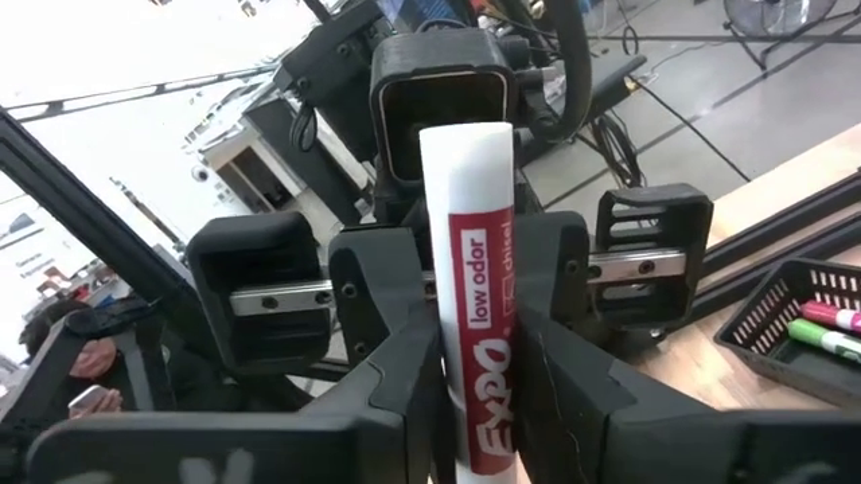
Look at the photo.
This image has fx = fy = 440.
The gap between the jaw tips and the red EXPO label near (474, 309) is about 2.4 centimetres.
